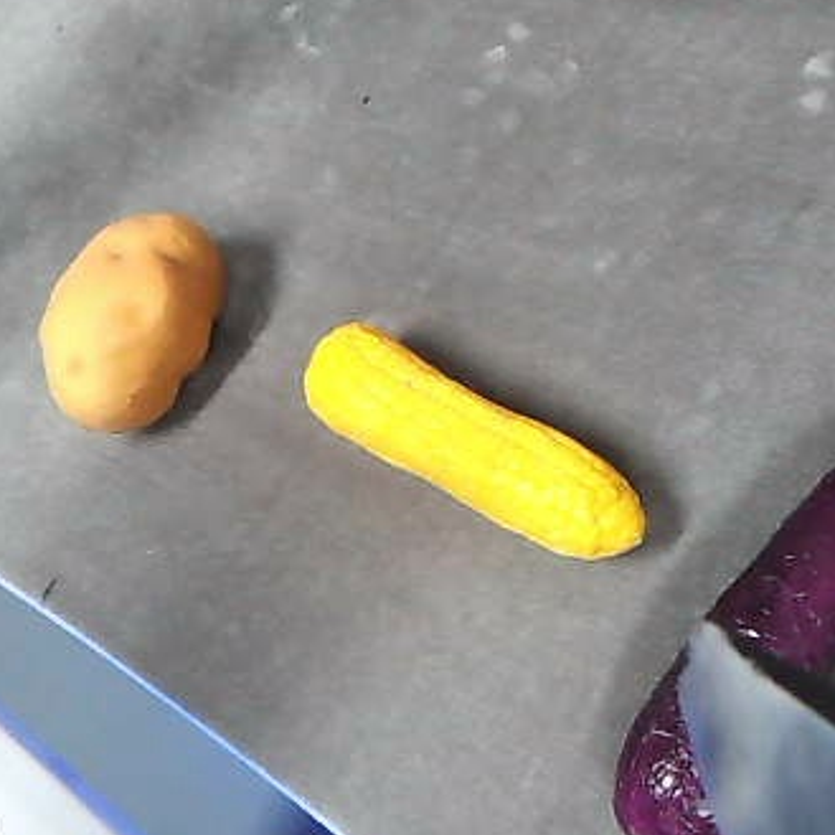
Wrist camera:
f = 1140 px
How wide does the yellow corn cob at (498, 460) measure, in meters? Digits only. 0.032
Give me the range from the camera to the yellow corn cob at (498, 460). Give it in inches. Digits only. 14.0
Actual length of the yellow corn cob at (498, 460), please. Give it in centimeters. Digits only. 12.6
